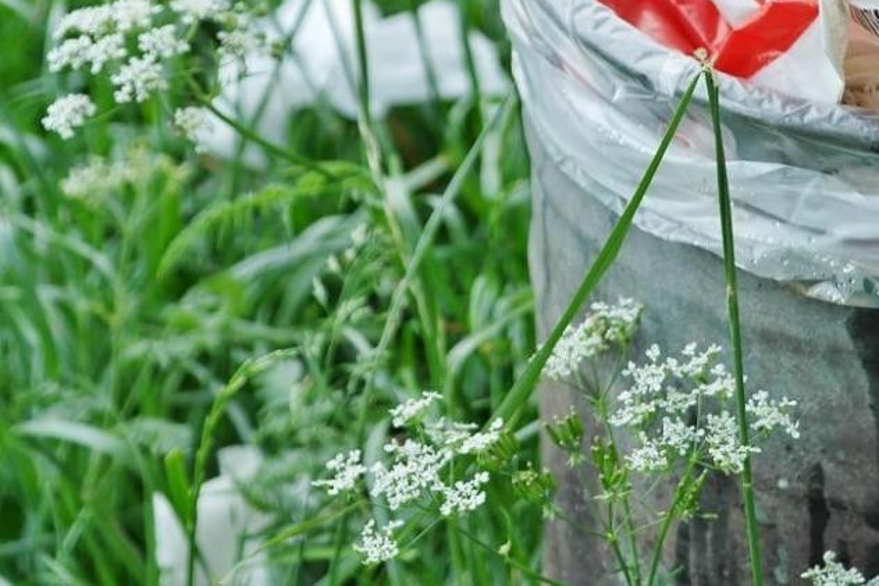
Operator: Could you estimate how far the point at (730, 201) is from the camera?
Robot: Depth: 1009 mm.
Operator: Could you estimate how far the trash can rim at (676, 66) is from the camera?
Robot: Depth: 991 mm.
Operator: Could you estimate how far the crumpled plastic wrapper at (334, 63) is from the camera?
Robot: Depth: 1512 mm.
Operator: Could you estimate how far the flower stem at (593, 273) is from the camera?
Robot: Depth: 923 mm.
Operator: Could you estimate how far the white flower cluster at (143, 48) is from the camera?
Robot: Depth: 1072 mm.
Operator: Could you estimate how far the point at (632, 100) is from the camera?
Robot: Depth: 1021 mm.
